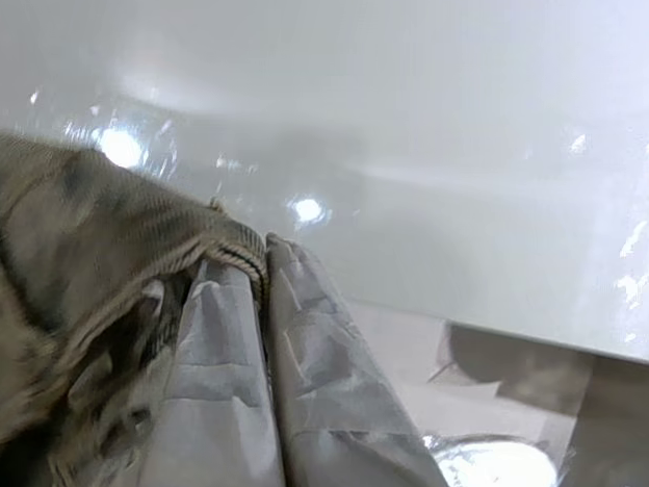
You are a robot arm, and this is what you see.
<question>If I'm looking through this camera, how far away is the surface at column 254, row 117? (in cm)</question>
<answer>It's 35.3 centimetres away.</answer>
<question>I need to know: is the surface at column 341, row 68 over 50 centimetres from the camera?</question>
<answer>no</answer>
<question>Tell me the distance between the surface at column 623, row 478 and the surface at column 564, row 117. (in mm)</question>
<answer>Close to 523 millimetres.</answer>
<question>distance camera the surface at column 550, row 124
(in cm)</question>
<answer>Looks like 47.1 centimetres.</answer>
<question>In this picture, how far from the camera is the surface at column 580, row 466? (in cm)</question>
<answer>Roughly 86.8 centimetres from the viewpoint.</answer>
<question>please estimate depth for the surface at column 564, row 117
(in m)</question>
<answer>It's 0.476 metres away.</answer>
